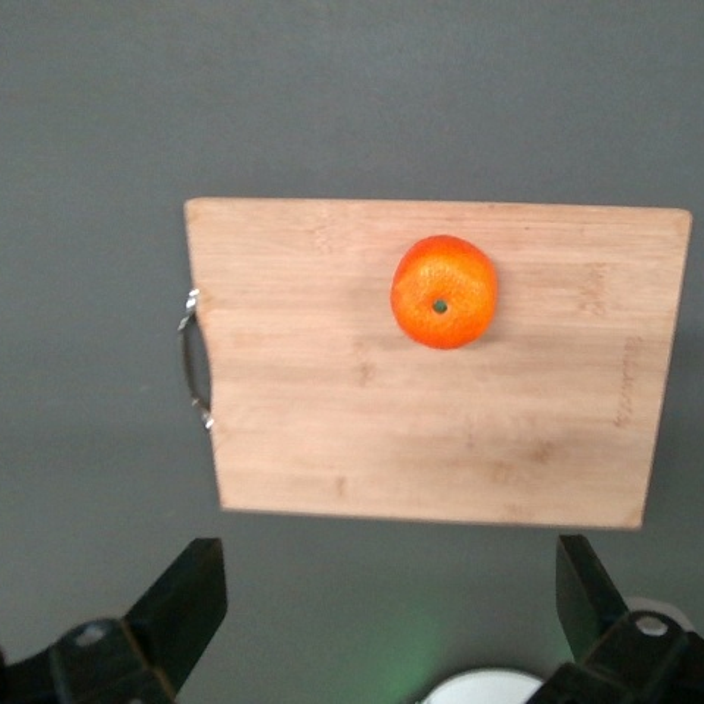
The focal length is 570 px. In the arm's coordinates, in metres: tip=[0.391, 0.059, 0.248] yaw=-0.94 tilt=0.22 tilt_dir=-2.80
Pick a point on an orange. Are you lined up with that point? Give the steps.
Orange: at (445, 286)
Spot straight below the gripper: (436, 338)
Offset right in the picture ≈ 0.009 m
Offset up in the picture ≈ 0.050 m
Picture right, in the arm's axes = (cos(yaw), sin(yaw)) = (cos(-0.94), sin(-0.94)) = (0.590, -0.808)
Picture up, in the arm's axes = (-sin(yaw), cos(yaw)) = (0.808, 0.590)
Move = offset right * picture right + offset up * picture up = 0.009 * (0.590, -0.808) + 0.050 * (0.808, 0.590) = (0.046, 0.022) m
Target = tip + move = (0.391, 0.059) + (0.046, 0.022) = (0.437, 0.081) m
Distance to move = sqrt(0.046^2 + 0.022^2) = 0.051 m
Lined up (within 0.02 m)? 0.051 >= 0.02, so no
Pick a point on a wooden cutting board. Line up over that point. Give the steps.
Wooden cutting board: at (530, 424)
Spot straight below the gripper: (436, 338)
Offset right in the picture ≈ 0.068 m
Offset up in the picture ≈ -0.062 m
Picture right, in the arm's axes = (cos(yaw), sin(yaw)) = (cos(-0.94), sin(-0.94)) = (0.590, -0.808)
Picture up, in the arm's axes = (-sin(yaw), cos(yaw)) = (0.808, 0.590)
Move = offset right * picture right + offset up * picture up = 0.068 * (0.590, -0.808) + (-0.062) * (0.808, 0.590) = (-0.010, -0.092) m
Target = tip + move = (0.391, 0.059) + (-0.010, -0.092) = (0.381, -0.033) m
Distance to move = sqrt((-0.010)^2 + (-0.092)^2) = 0.093 m
Already lined up (within 0.02 m)? 0.093 >= 0.02, so no
